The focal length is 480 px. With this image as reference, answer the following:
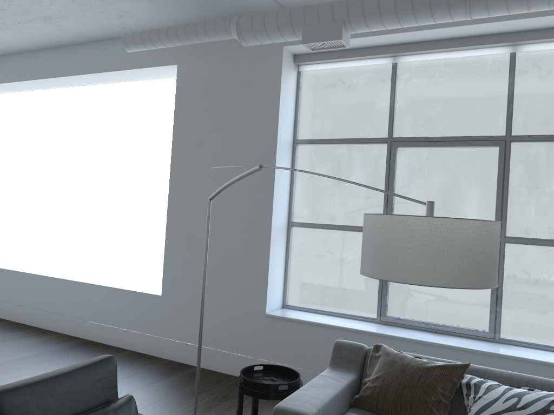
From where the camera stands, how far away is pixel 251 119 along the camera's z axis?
14.2 ft

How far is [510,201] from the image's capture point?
60.1 feet

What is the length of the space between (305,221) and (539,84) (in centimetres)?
1115

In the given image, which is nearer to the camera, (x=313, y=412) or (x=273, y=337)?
(x=313, y=412)

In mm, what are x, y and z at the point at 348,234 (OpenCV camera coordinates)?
(2552, 973, 17080)

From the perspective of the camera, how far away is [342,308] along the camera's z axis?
53.4ft

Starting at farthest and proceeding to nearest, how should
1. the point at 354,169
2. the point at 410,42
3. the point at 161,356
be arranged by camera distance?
the point at 354,169, the point at 161,356, the point at 410,42

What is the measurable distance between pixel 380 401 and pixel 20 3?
4.47 metres

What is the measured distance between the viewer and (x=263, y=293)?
4181 mm

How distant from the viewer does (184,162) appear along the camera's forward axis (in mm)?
4633

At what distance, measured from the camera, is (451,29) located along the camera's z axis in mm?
3611

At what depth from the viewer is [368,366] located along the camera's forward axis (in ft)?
9.27

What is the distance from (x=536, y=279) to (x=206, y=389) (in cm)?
1685

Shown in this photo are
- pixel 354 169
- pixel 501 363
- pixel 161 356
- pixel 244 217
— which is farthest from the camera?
pixel 354 169

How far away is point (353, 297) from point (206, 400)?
1346 cm

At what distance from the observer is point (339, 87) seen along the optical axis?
17532mm

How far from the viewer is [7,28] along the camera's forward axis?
198 inches

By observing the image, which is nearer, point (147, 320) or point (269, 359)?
point (269, 359)

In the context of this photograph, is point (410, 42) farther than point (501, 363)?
Yes

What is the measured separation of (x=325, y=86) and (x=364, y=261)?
1617cm

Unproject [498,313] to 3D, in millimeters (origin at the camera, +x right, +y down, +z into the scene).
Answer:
(1676, 804, 3630)

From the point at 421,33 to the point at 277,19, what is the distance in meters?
1.15

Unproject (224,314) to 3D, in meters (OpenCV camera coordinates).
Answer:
(-0.47, 0.97, 4.35)
